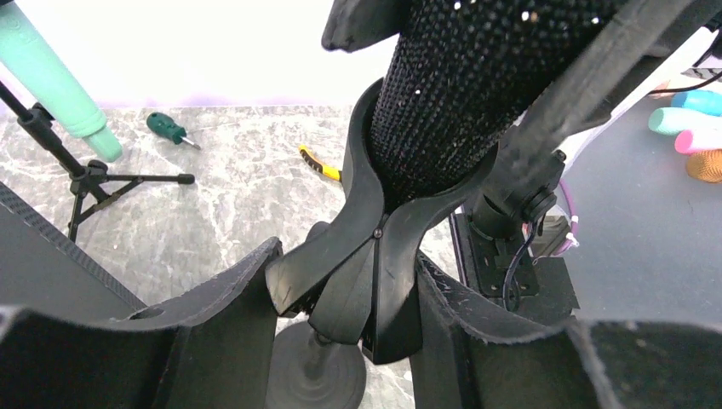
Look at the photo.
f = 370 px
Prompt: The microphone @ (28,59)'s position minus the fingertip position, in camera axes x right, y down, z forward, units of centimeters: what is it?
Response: (-23.8, -12.6, 11.9)

